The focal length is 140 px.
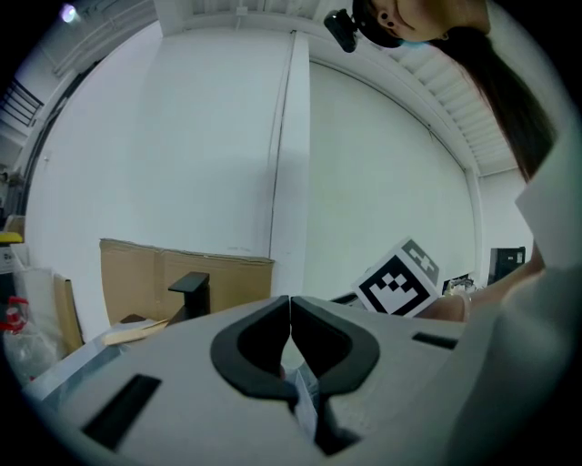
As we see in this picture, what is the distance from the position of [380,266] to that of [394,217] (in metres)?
0.90

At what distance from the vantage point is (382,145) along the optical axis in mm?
822

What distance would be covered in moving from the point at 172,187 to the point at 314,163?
634 mm

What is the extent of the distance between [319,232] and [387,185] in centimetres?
62.6

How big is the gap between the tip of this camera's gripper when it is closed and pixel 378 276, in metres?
0.08

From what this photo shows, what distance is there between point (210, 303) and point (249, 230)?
22.7 cm

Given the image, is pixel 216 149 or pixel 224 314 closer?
pixel 224 314

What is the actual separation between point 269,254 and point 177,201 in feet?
1.04

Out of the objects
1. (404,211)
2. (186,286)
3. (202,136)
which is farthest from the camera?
(404,211)

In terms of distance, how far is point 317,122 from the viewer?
2.317ft

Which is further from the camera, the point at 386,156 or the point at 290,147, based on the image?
the point at 386,156

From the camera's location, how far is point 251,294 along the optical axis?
1.091 feet

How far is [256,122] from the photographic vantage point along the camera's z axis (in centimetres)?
40.5

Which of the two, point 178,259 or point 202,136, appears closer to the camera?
point 178,259

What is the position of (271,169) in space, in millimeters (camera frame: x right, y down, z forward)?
(-59, -188, 399)

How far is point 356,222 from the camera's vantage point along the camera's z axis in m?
0.70

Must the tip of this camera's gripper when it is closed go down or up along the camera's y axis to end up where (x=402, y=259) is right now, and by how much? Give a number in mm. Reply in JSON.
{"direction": "up", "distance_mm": 25}

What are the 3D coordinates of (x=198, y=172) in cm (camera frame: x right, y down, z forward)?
(-28.0, -17.8, 35.4)

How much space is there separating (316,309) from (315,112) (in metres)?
1.03

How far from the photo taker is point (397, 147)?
0.87m

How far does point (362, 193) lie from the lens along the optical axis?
0.73 m

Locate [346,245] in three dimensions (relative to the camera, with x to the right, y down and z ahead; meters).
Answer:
(0.290, 0.075, 0.675)

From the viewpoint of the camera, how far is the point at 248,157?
392 millimetres

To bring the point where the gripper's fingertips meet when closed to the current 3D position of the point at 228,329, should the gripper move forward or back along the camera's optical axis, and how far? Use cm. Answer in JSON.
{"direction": "back", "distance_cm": 5.2}

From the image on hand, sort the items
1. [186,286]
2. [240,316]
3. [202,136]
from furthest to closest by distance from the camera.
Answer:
[202,136] → [186,286] → [240,316]

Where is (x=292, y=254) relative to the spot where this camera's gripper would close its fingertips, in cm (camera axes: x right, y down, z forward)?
(-0.3, 1.2, 26.4)

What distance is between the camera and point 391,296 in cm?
10.9
